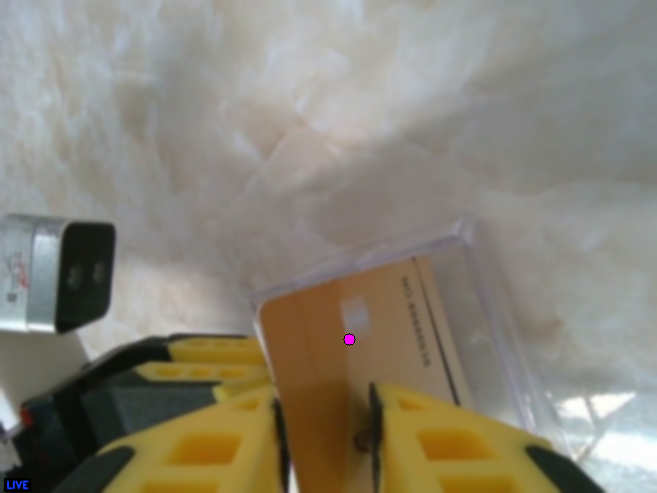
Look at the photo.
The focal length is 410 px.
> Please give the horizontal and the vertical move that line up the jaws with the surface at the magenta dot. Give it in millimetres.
4 mm right and 12 mm up.
